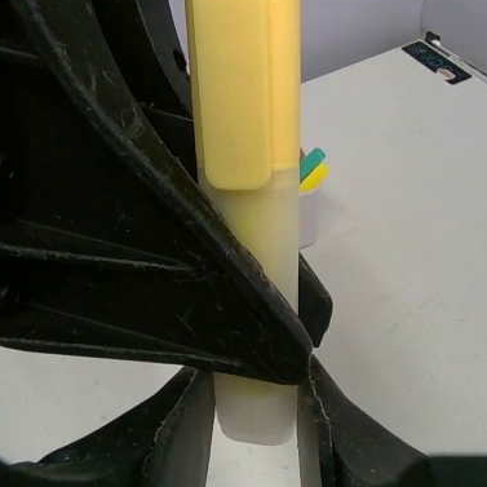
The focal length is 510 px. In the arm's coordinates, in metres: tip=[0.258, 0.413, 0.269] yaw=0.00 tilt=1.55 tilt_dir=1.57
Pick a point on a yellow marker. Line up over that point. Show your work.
Yellow marker: pixel (244, 34)
Spot straight below the gripper: (256, 366)
Gap right in the picture: about 0.007 m, after correcting for the viewing angle (in raw pixels, the point is left of the landing spot)
Gap up in the picture: about 0.018 m
Picture right, in the arm's axes = (cos(yaw), sin(yaw)) = (cos(0.00), sin(0.00)) = (1.000, 0.000)
Picture up, in the arm's axes = (-sin(yaw), cos(yaw)) = (0.000, 1.000)
Move = gap right * picture right + gap up * picture up = 0.007 * (1.000, 0.000) + 0.018 * (0.000, 1.000) = (0.007, 0.018) m
Target = tip + move = (0.258, 0.413) + (0.007, 0.018) = (0.265, 0.431) m
Length of the move = sqrt(0.007^2 + 0.018^2) = 0.019 m
Already lined up (within 0.02 m)? 0.019 < 0.02, so yes
